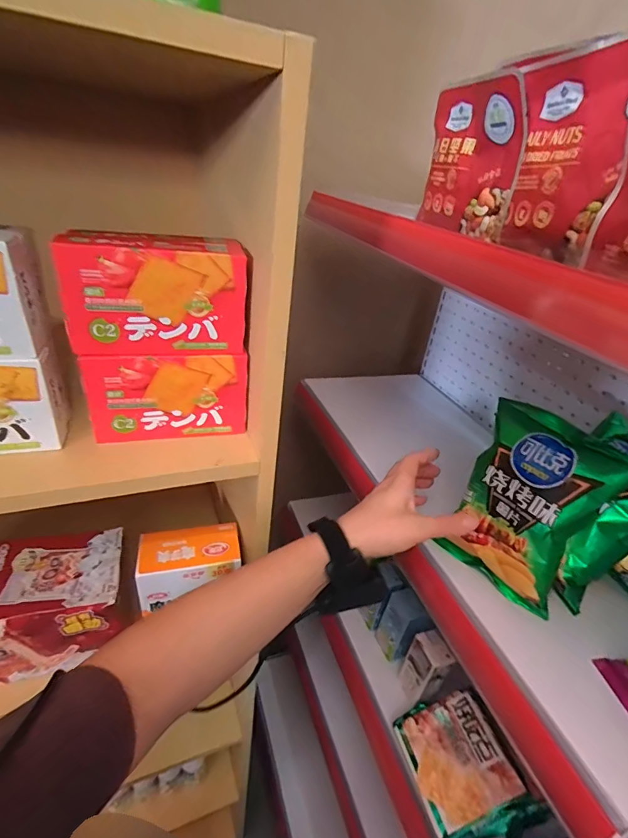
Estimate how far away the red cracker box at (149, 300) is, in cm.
36.1
